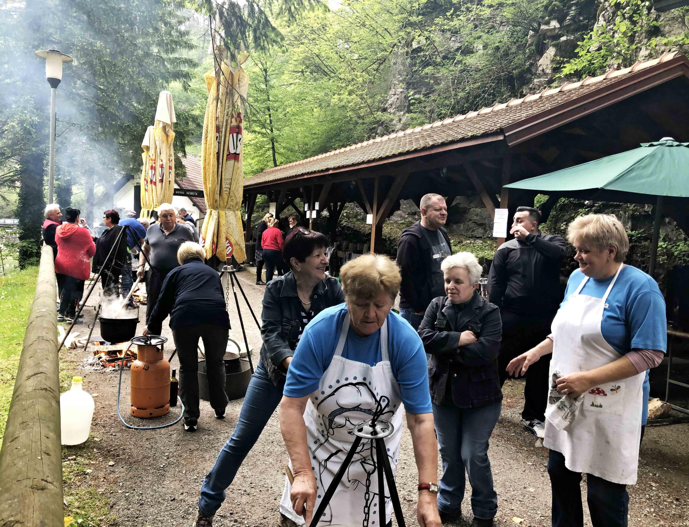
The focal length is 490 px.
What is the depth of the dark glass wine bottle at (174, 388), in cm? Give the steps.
Edge pixels: (175, 369), (173, 406)
Physical size ≈ 38.3 cm
Size in pixels = sqrt((175 - 173)^2 + (406 - 369)^2) = 37 px
Depth = focal length * physical size / size in pixels = 490 * 38.3 / 37 = 507.2 cm
